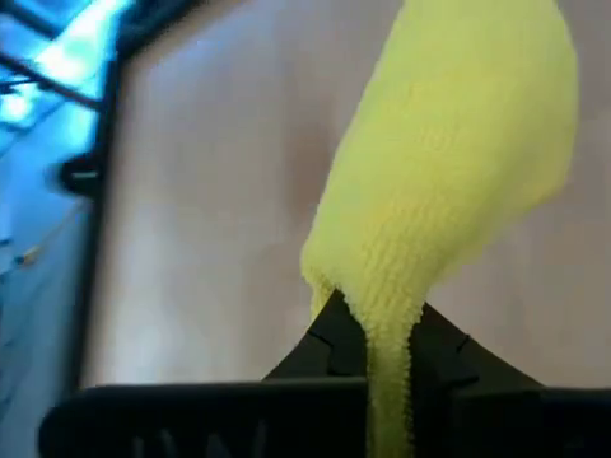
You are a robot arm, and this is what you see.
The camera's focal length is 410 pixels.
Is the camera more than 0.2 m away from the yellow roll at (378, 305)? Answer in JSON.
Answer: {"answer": false}
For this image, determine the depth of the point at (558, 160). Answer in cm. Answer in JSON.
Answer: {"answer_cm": 11.1}
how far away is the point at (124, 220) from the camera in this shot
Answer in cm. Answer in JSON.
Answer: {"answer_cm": 43.4}
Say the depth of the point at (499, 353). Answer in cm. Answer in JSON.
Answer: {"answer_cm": 18.5}
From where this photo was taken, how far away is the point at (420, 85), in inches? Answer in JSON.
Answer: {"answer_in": 4.1}
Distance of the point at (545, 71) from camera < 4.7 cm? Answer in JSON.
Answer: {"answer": false}
